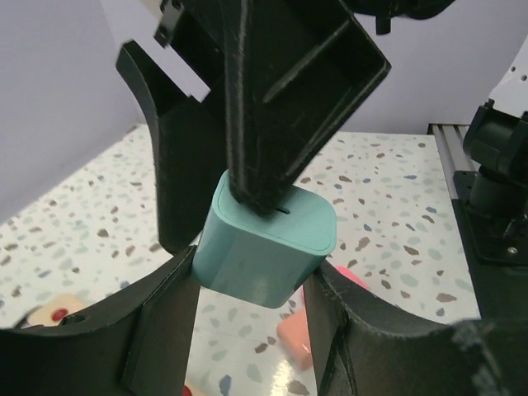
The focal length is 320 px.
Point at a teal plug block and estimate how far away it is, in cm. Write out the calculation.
Position in the image: (268, 247)
Edge pixels: (205, 223), (321, 260)
Apparent size = sqrt((321 - 205)^2 + (260 - 223)^2) = 122 px
True size: about 4.0 cm
Depth = focal length * true size / apparent size = 320 * 4.0 / 122 = 10.5 cm
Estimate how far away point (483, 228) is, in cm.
41.6
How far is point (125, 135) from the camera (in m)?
0.794
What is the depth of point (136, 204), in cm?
55.1
